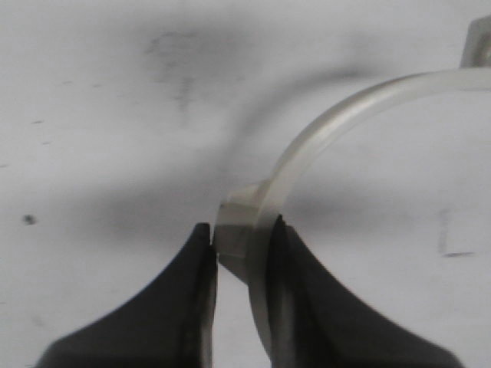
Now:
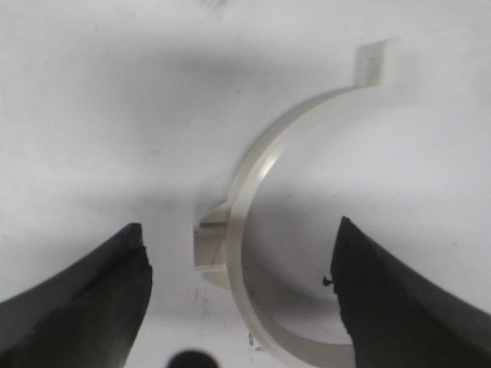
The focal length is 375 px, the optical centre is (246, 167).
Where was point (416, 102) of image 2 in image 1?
out of view
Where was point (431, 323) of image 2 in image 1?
on the gripper
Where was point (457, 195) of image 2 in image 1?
out of view
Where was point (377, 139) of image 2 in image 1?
out of view
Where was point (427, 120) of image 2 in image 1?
out of view
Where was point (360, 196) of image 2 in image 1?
out of view
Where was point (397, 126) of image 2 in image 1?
out of view
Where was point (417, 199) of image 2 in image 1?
out of view
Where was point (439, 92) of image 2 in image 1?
out of view
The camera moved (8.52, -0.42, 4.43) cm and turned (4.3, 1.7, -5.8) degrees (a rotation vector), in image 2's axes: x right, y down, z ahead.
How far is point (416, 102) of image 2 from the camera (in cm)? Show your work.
In image 1: out of view, so can't triangulate
Depth by eye ~ 15.4 cm
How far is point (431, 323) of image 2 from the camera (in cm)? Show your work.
In image 1: it moves with the camera, so can't triangulate
Depth by eye ~ 7.0 cm
